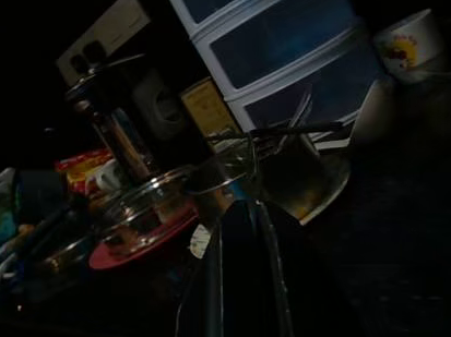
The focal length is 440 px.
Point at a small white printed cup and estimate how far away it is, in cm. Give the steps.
Position in the image: (411, 40)
Edge pixels: (399, 22), (427, 78)
Size in the image = sqrt((427 - 399)**2 + (78 - 22)**2) = 63 px
Real size ~ 8.2 cm
Depth = focal length * real size / size in the image = 440 * 8.2 / 63 = 57.3 cm
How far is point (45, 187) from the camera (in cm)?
105.0
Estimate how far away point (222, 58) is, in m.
0.596
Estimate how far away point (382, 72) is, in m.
0.608
